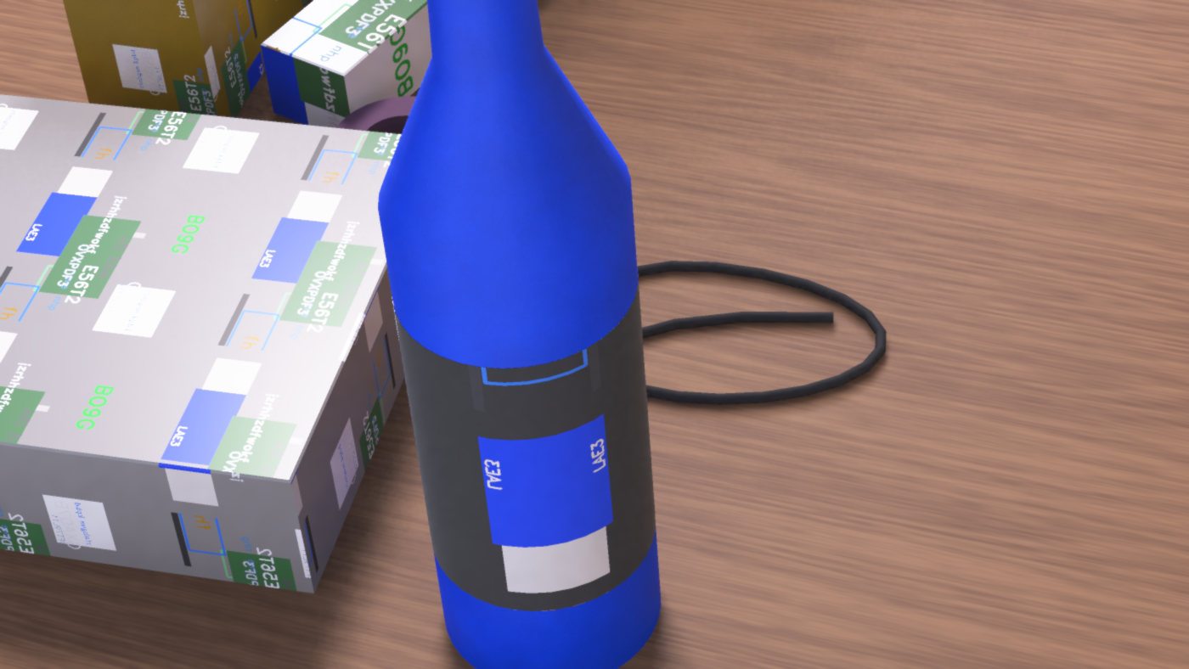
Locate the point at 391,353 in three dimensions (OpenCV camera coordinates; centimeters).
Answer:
(-7.6, 0.7, 94.1)

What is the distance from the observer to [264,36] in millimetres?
1106

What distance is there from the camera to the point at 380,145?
3.199 ft

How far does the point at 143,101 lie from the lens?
1.075 metres

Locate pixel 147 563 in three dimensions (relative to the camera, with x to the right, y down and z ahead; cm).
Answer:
(-16.0, 8.2, 89.4)

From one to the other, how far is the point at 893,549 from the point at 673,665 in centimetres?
9.2

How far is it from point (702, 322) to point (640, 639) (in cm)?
16.1

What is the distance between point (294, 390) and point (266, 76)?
0.272 meters

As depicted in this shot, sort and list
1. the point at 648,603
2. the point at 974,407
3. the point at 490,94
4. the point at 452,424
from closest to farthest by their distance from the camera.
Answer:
the point at 490,94, the point at 452,424, the point at 648,603, the point at 974,407

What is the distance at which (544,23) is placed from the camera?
1126 millimetres

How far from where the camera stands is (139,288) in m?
0.922

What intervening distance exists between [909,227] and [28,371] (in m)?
0.352

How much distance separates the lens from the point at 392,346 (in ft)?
3.089

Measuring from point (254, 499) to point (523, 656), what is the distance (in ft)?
0.353

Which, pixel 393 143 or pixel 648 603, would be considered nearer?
pixel 648 603

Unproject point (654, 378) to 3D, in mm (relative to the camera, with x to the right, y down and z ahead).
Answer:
(23, 17, 953)

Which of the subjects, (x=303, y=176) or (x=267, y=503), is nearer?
(x=267, y=503)

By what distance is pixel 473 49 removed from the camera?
69.2cm

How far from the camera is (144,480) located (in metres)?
0.862

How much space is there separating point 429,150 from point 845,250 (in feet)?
1.054

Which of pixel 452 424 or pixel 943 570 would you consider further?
pixel 943 570

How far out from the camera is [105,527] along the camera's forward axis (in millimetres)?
885

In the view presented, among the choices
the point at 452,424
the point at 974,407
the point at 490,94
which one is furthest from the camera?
the point at 974,407
